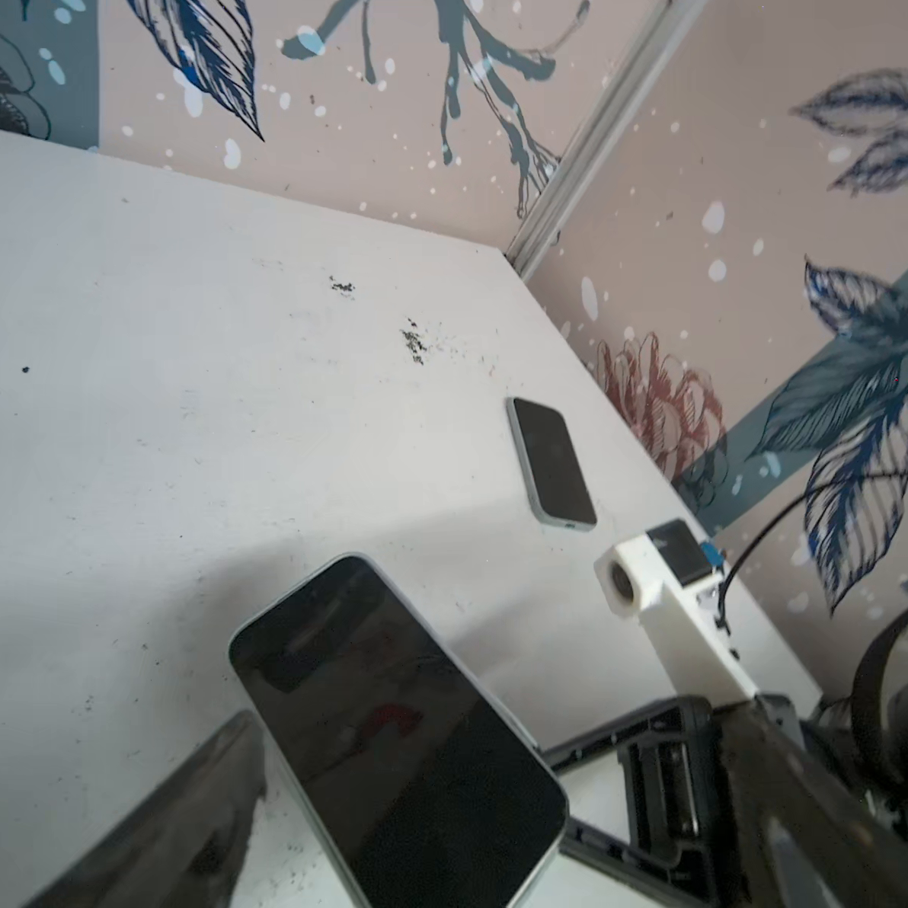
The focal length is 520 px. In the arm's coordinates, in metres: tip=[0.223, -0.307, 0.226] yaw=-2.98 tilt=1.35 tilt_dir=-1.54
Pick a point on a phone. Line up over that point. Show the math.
Phone: pixel (432, 795)
Spot straight below the gripper: below the picture
Error right in the picture ~ 0.042 m
Error up in the picture ~ 0.024 m
Picture right, in the arm's axes = (cos(yaw), sin(yaw)) = (cos(-2.98), sin(-2.98)) = (-0.987, -0.161)
Picture up, in the arm's axes = (-sin(yaw), cos(yaw)) = (0.161, -0.987)
Move = error right * picture right + error up * picture up = 0.042 * (-0.987, -0.161) + 0.024 * (0.161, -0.987) = (-0.038, -0.030) m
New position = tip + move = (0.223, -0.307) + (-0.038, -0.030) = (0.185, -0.337) m
Length of the move = sqrt((-0.038)**2 + (-0.030)**2) = 0.048 m
Lined up already (within 0.02 m)? 0.048 >= 0.02, so no
